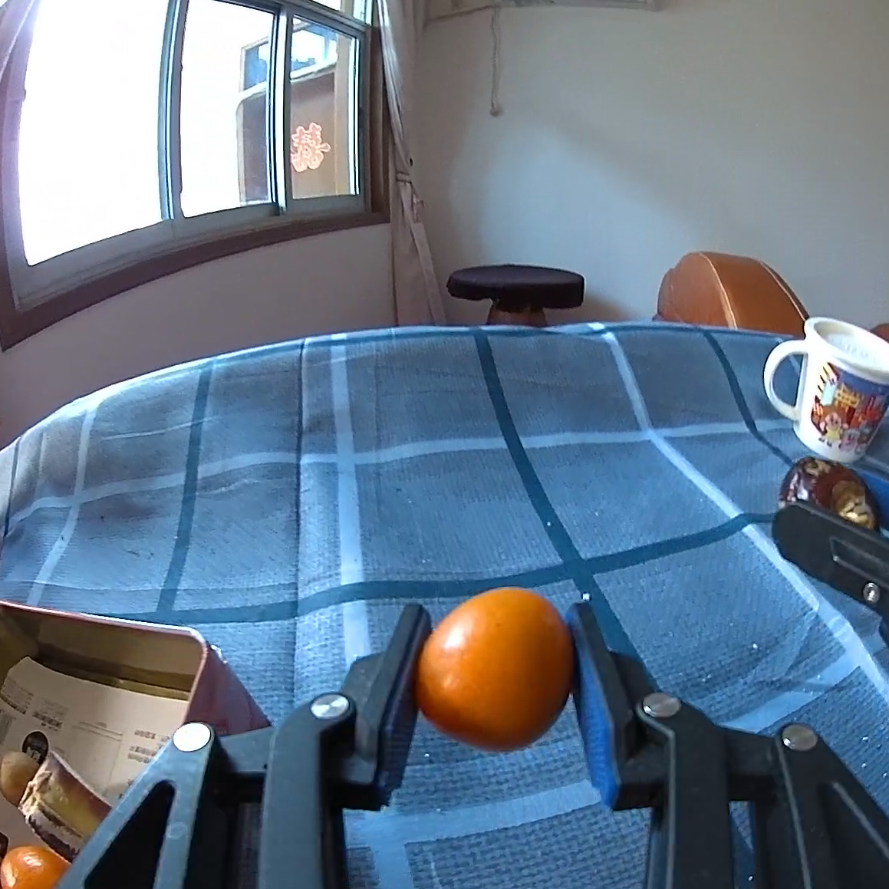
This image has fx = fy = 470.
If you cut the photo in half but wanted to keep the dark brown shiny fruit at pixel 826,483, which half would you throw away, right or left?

left

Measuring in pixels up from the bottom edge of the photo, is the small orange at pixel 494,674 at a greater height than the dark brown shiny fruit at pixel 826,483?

no

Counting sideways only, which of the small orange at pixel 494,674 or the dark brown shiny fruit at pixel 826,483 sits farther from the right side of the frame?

the small orange

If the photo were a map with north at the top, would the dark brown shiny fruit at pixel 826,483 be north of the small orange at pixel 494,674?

yes

